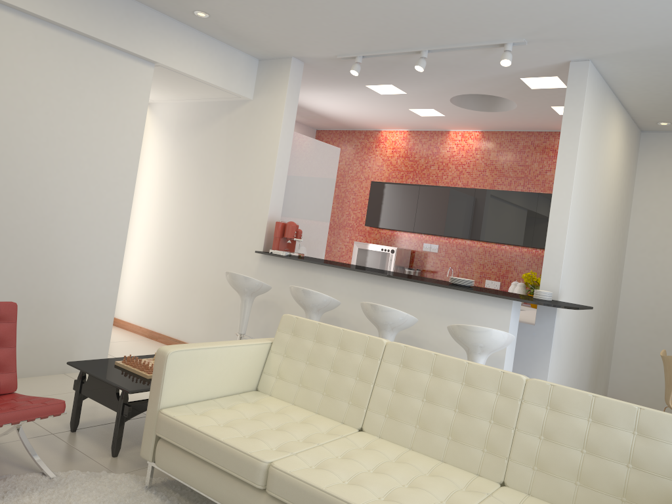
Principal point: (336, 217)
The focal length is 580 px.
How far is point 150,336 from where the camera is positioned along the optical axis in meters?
6.64

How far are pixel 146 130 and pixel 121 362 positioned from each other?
159 inches

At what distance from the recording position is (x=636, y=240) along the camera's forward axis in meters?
6.62

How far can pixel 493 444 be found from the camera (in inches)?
107

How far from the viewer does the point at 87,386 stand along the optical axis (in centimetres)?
361

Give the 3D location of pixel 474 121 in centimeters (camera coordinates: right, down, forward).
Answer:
(177, -124, 744)

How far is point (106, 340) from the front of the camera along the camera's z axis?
202 inches

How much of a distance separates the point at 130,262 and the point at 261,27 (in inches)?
136

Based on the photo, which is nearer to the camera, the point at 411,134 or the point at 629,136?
the point at 629,136

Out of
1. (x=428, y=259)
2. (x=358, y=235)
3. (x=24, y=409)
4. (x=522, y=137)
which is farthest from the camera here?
(x=358, y=235)

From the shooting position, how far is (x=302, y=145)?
6366mm

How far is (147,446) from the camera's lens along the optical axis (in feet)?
9.90

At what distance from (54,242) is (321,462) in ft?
10.3

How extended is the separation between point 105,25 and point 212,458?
3.61 meters

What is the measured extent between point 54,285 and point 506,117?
5.23m

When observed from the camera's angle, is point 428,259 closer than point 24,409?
No

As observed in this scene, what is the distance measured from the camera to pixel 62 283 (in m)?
4.74

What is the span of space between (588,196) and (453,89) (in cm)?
187

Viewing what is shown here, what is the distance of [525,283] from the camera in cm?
704

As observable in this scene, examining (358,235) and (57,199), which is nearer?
(57,199)

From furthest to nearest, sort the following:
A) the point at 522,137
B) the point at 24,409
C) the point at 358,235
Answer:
the point at 358,235
the point at 522,137
the point at 24,409

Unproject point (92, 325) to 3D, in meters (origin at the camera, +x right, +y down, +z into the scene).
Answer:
(-2.10, 0.93, 4.99)

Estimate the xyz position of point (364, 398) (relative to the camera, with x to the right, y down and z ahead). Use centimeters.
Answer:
(16, 98, 316)
